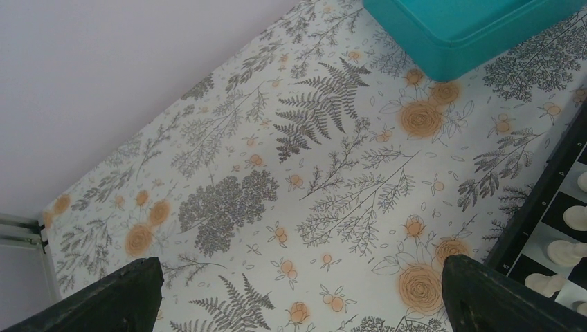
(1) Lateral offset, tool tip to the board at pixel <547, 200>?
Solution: 20.8 centimetres to the right
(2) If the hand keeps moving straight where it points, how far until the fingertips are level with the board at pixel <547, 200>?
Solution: 14.4 centimetres
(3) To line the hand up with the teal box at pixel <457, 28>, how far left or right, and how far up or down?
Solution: 18.7 centimetres to the right, 7.0 centimetres up
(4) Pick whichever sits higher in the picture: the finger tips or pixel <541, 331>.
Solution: the finger tips
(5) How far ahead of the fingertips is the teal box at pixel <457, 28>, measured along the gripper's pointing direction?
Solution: 31.9 centimetres
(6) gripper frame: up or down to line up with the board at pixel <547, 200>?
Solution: down
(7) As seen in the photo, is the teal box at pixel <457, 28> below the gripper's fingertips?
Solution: no
